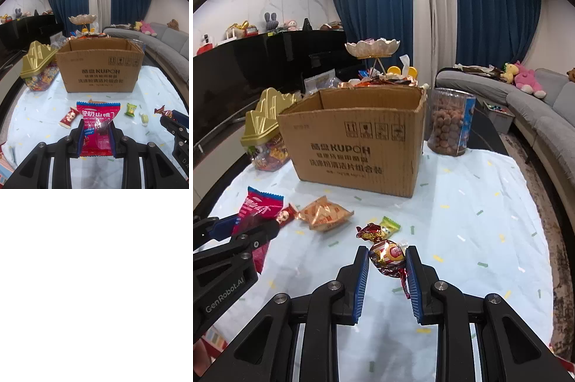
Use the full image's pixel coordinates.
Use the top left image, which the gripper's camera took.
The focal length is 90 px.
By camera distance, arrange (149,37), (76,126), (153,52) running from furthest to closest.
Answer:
(149,37) > (153,52) > (76,126)

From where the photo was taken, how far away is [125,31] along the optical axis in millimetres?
1435

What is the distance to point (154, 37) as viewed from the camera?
1.407 m

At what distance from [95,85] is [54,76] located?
220 mm

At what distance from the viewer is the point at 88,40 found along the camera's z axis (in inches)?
11.57

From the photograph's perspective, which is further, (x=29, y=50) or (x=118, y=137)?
(x=29, y=50)

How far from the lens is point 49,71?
13.15 inches

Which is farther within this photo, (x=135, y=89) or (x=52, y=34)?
(x=52, y=34)

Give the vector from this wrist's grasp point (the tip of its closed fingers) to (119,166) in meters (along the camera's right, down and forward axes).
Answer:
(0.053, 0.118, 0.017)

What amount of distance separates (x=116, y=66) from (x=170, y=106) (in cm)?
25.0

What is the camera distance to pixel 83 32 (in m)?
0.802

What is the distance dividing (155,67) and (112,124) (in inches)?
19.80

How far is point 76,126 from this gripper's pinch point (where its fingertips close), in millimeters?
116

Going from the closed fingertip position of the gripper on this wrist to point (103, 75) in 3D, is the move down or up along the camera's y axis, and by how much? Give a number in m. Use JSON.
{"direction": "up", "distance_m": 0.093}

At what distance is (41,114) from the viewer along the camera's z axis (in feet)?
0.825

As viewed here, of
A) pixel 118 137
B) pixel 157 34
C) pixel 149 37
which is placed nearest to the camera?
pixel 118 137

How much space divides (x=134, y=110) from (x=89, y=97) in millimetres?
145

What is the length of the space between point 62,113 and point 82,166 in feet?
0.524

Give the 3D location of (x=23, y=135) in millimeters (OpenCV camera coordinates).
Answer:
(-227, 125, 196)

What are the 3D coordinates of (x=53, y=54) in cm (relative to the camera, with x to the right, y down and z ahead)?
(-18.2, -17.5, 33.5)

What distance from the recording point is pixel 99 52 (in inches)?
7.61

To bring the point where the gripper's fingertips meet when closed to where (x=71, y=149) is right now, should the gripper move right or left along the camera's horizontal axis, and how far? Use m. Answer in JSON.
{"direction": "left", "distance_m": 0.023}

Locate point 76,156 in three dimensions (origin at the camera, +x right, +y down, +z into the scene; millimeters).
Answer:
(-16, 52, 61)

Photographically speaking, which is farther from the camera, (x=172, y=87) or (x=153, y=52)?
(x=153, y=52)

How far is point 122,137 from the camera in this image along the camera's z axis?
0.073m

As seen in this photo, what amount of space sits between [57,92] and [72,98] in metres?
0.072

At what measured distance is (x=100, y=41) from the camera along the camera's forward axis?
29.5 centimetres
